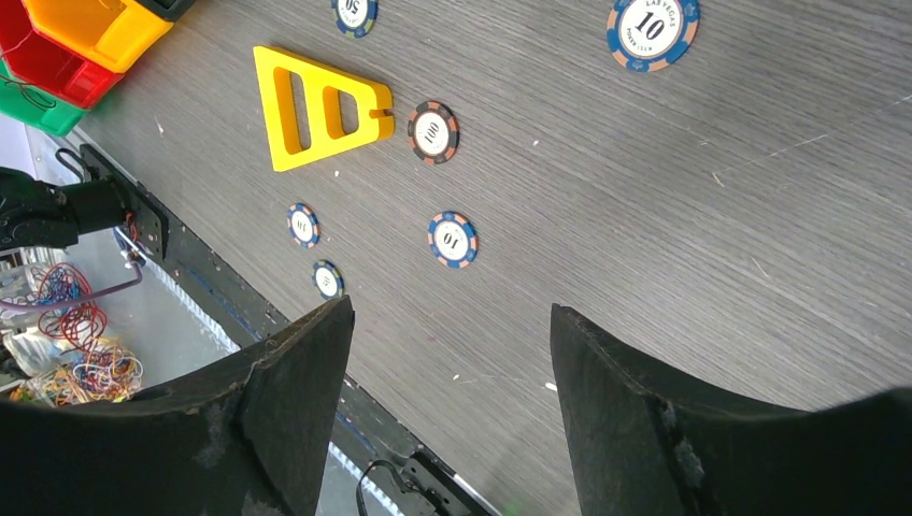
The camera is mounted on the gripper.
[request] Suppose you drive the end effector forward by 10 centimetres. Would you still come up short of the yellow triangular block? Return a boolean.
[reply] true
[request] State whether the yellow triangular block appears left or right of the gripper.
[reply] left
